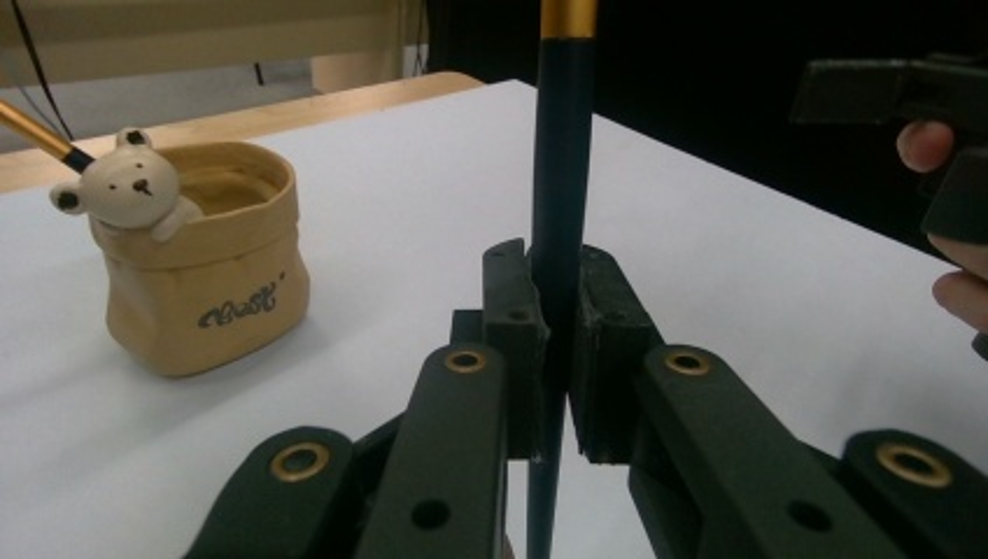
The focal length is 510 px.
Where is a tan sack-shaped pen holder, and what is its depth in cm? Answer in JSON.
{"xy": [210, 285], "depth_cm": 19.8}
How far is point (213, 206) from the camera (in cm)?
24.1
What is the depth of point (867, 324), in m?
0.321
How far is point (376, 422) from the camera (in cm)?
21.8
